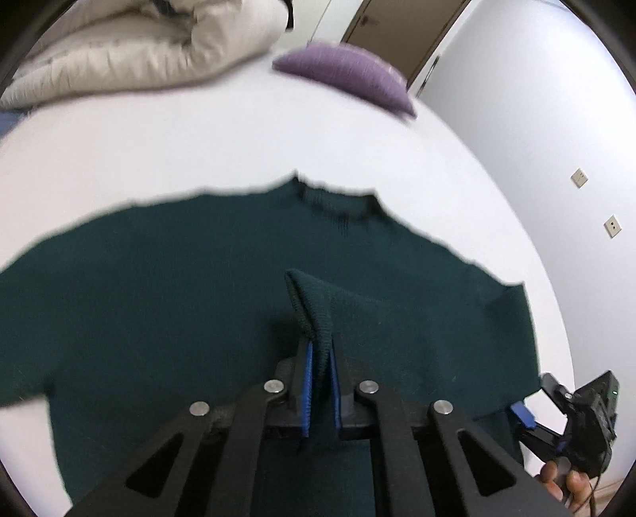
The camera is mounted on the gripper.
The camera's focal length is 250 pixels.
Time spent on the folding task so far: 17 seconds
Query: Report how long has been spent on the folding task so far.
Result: 17 seconds
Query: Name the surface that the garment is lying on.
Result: a white bed
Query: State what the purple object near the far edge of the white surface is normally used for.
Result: resting the head
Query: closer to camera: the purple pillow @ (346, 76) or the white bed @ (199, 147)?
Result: The white bed sits closer.
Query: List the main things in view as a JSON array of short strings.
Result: ["dark green sweater", "white bed", "purple pillow", "cream bedding", "door", "wall switches or sockets", "black gripper jaws", "second gripper", "hand"]
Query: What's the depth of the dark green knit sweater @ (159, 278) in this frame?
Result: I'd say 5.3 inches.
